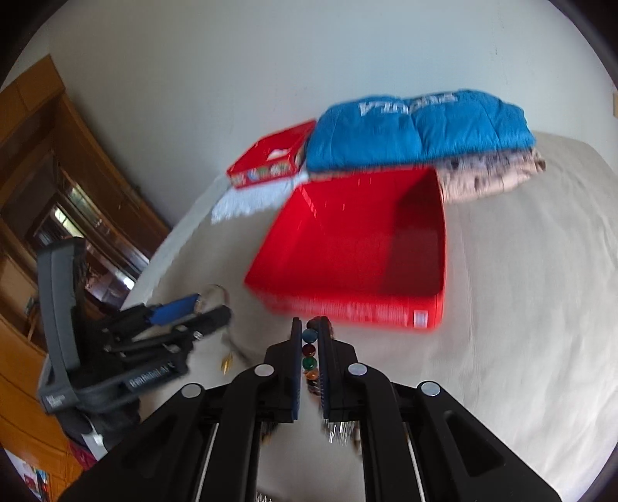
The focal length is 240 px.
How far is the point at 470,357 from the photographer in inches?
7.71

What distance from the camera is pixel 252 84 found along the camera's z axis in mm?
593

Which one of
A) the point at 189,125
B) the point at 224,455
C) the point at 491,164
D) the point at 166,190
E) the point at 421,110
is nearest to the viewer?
the point at 224,455

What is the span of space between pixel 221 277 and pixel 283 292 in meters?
0.234

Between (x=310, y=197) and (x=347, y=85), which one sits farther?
(x=347, y=85)

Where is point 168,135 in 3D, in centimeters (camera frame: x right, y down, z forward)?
(-65.7, -59.9, 85.6)

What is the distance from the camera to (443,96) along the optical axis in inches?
13.42

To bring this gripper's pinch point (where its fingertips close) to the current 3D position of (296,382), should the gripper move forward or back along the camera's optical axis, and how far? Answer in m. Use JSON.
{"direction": "back", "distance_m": 0.053}

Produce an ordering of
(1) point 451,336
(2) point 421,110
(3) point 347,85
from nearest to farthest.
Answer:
(1) point 451,336, (2) point 421,110, (3) point 347,85

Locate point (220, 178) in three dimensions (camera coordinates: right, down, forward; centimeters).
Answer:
(-37.6, -36.2, 91.8)

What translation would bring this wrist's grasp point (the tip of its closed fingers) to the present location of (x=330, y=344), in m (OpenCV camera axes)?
(0.008, -0.003, -0.035)

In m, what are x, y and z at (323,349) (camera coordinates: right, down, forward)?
(0.006, 0.035, 0.093)

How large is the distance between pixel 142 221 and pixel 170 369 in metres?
1.686

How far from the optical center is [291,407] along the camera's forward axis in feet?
0.212

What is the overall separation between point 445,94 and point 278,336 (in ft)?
1.874

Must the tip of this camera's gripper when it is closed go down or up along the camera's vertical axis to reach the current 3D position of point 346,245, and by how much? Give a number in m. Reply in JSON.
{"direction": "up", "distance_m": 0.065}

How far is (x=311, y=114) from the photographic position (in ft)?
2.097

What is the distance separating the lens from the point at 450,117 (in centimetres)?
30.1

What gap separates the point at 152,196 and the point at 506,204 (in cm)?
177.4

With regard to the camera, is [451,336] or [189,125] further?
[189,125]

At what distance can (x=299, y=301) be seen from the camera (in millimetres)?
278

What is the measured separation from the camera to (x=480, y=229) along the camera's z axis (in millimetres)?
280

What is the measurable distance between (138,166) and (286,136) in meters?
1.055

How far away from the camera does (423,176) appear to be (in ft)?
1.058

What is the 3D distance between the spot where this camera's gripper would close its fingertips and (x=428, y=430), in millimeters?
87

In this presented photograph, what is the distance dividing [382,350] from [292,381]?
0.204 m

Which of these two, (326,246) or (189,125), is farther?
(189,125)
